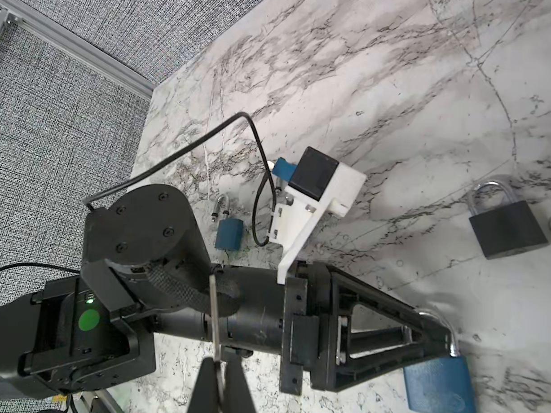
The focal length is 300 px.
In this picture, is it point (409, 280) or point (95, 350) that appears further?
point (409, 280)

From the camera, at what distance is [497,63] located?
268 millimetres

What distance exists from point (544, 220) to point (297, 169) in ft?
0.515

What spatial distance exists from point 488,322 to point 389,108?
188 mm

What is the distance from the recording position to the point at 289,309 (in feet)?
0.602

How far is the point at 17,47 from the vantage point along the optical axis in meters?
0.645

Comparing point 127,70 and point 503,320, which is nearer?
point 503,320

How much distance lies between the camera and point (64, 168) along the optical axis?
714mm

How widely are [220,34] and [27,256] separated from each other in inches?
26.25

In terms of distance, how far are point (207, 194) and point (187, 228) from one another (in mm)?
335

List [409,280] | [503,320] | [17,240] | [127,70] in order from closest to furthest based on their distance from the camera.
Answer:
1. [503,320]
2. [409,280]
3. [17,240]
4. [127,70]

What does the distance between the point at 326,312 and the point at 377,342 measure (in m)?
0.062

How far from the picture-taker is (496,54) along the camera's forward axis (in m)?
0.271

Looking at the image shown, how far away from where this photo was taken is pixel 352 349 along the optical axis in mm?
234

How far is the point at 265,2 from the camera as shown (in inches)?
21.22

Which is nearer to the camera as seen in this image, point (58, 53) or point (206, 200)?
point (206, 200)

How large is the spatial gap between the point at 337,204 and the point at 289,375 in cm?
10.6

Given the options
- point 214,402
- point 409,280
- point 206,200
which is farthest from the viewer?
point 206,200

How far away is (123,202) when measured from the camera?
178 millimetres

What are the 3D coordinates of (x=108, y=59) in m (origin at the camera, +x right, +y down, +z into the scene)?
(-0.477, -0.395, 0.789)

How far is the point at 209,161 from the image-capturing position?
0.518m

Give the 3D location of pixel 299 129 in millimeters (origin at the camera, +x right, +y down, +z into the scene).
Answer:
(26, -92, 393)

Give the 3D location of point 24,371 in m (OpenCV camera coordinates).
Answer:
(-0.169, 0.105, 0.178)
